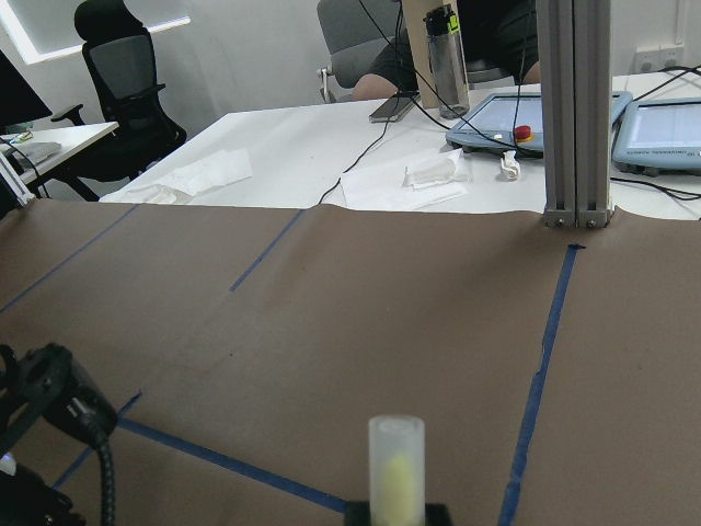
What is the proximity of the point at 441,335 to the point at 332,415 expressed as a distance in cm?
13.4

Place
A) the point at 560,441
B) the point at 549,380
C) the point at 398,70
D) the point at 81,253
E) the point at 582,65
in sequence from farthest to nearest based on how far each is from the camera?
the point at 398,70 > the point at 81,253 > the point at 582,65 > the point at 549,380 > the point at 560,441

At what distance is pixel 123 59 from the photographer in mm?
2832

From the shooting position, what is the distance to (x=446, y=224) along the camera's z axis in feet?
2.158

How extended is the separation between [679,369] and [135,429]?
507 mm

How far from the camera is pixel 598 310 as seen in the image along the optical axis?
0.477 meters

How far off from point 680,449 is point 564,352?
115mm

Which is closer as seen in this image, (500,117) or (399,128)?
(500,117)

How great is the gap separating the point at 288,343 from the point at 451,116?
0.801m

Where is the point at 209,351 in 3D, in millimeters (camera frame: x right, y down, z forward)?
(-164, 104, 587)

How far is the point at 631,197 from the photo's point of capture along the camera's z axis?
0.761 metres

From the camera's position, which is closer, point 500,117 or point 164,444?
point 164,444

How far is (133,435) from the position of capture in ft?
1.687

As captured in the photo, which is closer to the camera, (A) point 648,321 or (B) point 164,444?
(A) point 648,321

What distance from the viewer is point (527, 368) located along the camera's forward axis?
0.448 meters

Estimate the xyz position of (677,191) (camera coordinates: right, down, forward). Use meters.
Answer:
(0.477, -0.103, 0.741)

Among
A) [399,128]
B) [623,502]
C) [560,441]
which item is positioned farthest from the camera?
[399,128]

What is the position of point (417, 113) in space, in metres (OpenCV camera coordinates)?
(0.163, -0.365, 1.252)

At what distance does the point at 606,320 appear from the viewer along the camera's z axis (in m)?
0.465

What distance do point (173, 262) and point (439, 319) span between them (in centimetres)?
44.9

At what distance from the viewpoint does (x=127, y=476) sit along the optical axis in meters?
0.475

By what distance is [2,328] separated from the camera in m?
0.761

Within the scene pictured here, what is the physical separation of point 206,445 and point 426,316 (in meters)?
0.252
